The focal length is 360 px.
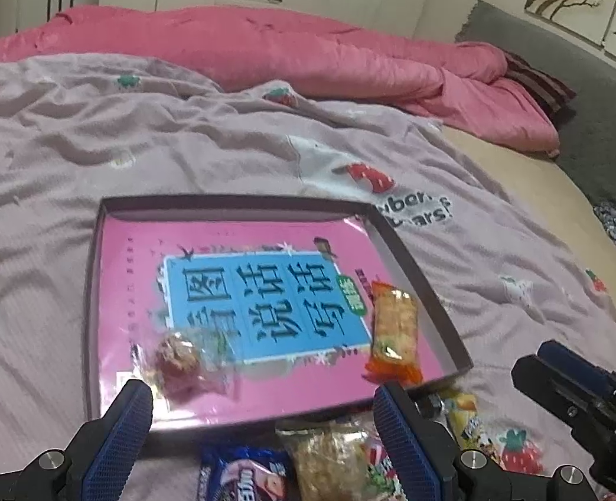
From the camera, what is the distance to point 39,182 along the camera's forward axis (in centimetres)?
31.0

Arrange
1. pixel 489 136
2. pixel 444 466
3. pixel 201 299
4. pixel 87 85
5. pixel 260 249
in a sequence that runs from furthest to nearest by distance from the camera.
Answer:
pixel 489 136
pixel 87 85
pixel 260 249
pixel 201 299
pixel 444 466

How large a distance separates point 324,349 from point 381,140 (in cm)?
42.6

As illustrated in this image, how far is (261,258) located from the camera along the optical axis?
1.130ft

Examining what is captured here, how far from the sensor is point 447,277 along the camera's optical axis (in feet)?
1.349

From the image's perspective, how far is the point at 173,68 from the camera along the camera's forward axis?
0.559 m

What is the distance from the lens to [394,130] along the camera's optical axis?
25.53 inches

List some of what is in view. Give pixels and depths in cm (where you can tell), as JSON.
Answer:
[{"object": "blue title panel", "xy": [267, 311], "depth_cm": 30.1}, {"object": "small clear-wrapped round sweet", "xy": [179, 357]}]

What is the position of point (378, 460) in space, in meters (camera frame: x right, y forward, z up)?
(0.052, 0.218, -0.142)

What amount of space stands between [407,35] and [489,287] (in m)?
2.937

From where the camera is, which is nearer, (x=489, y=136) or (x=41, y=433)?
(x=41, y=433)

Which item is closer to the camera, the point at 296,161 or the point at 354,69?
the point at 296,161

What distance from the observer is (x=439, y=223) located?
467 millimetres

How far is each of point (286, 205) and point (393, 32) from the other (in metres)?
2.879

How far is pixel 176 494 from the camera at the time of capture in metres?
0.172

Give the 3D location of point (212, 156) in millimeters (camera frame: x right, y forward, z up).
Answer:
(-117, 438, 120)

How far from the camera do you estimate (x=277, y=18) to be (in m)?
1.199

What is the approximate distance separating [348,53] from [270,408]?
84.2 cm
